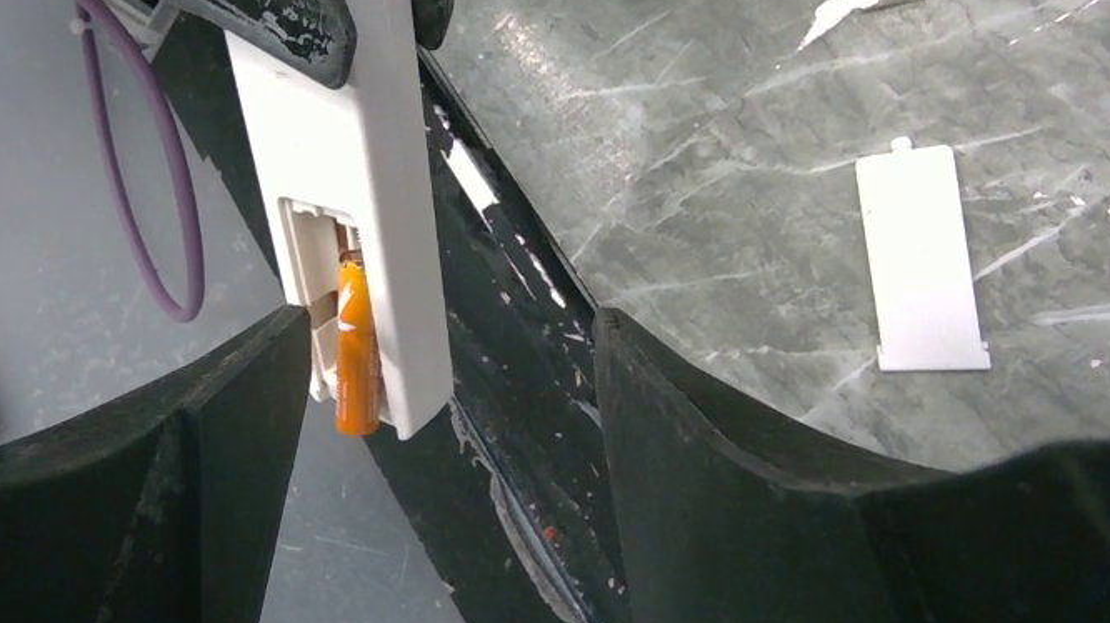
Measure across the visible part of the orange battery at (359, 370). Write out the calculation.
Real span ≈ 4.3 cm
Opposite edges: (359, 254), (359, 435)
Span in the image = 435 - 254 = 181 px
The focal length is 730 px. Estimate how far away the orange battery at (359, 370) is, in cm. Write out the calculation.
Depth = focal length * real span / span in the image = 730 * 4.3 / 181 = 17.3 cm
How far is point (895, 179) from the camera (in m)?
0.20
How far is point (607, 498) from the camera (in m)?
0.26
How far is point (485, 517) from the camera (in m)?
0.28
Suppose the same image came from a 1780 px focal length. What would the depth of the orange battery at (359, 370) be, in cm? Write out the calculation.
Depth = focal length * real span / span in the image = 1780 * 4.3 / 181 = 42.3 cm
